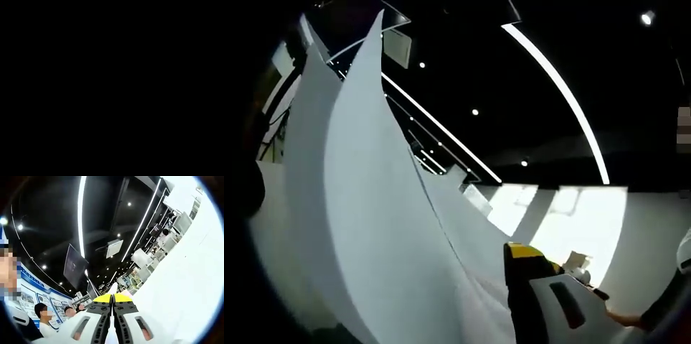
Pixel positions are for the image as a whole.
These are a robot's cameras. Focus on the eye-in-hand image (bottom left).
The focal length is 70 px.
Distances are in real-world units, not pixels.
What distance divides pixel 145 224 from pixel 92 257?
4066 mm

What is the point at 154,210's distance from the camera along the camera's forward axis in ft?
11.540

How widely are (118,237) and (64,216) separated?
105.86 inches

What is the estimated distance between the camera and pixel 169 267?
0.360 m

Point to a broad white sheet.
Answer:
(182, 281)

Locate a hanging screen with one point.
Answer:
(74,268)

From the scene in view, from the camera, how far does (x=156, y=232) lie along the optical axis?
2.345 m

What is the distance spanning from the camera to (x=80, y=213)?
1359mm

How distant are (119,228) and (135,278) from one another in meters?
2.283

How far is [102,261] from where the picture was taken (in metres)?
4.180

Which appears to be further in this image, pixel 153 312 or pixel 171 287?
pixel 171 287

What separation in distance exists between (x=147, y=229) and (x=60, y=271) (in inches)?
241.77

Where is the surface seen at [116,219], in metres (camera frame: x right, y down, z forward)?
(0.184, -1.706, 2.660)

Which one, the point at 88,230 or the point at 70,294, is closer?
the point at 88,230

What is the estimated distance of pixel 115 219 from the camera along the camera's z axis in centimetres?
263.8

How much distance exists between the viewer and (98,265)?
429.0cm

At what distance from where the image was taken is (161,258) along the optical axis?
2812 mm

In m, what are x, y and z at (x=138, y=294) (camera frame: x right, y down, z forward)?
(0.196, 0.257, 0.493)

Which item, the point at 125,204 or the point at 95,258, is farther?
the point at 95,258
